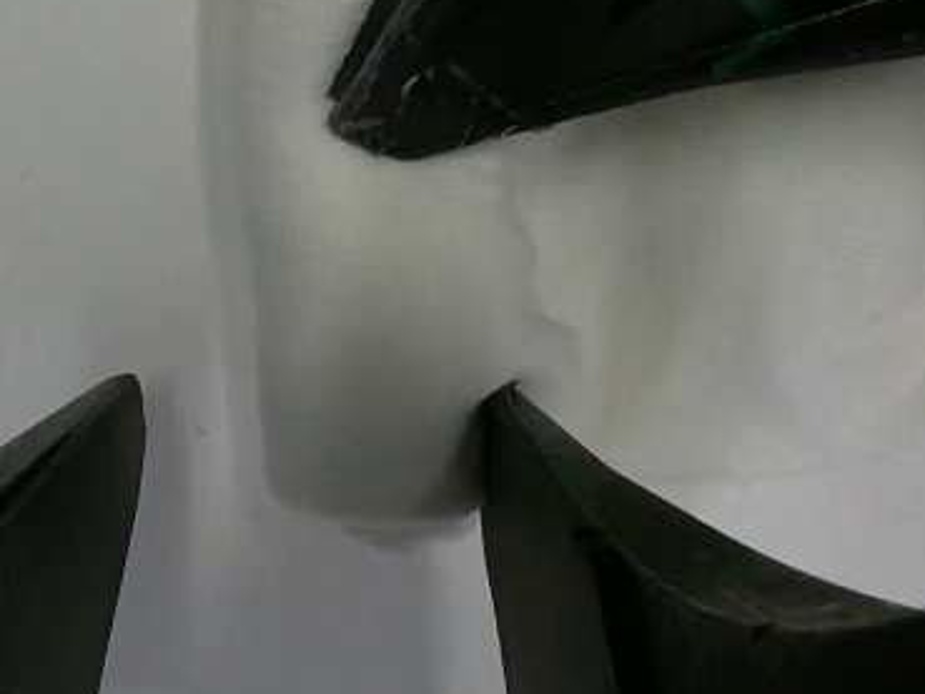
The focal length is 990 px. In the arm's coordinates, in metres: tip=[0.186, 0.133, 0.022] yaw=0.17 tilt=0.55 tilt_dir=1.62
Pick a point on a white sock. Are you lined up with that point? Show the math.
White sock: pixel (357, 289)
Going straight down, the gripper lands at: (305, 395)
Offset right in the picture ≈ 0.007 m
Offset up in the picture ≈ 0.019 m
Picture right, in the arm's axes = (cos(yaw), sin(yaw)) = (cos(0.17), sin(0.17)) = (0.986, 0.169)
Picture up, in the arm's axes = (-sin(yaw), cos(yaw)) = (-0.169, 0.986)
Move = offset right * picture right + offset up * picture up = 0.007 * (0.986, 0.169) + 0.019 * (-0.169, 0.986) = (0.004, 0.020) m
Target = tip + move = (0.186, 0.133) + (0.004, 0.020) = (0.190, 0.153) m
Distance to move = sqrt(0.004^2 + 0.020^2) = 0.02040 m
Lined up (within 0.02 m)? 0.02040 >= 0.02, so no
